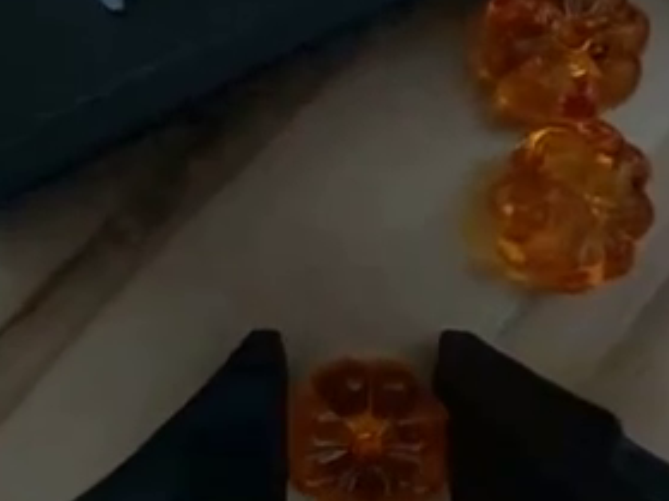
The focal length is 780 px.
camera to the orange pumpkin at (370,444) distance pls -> The camera sees the orange pumpkin at (370,444) at a depth of 0.097 m.
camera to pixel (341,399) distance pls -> The camera sees pixel (341,399) at a depth of 0.098 m.
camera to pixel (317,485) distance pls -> The camera sees pixel (317,485) at a depth of 0.097 m.
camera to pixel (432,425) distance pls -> The camera sees pixel (432,425) at a depth of 0.098 m.
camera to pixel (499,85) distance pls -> The camera sees pixel (499,85) at a depth of 0.103 m.
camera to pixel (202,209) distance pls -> The camera sees pixel (202,209) at a depth of 0.105 m.
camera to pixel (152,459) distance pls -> The distance between the camera and pixel (152,459) comes out to 0.069 m.
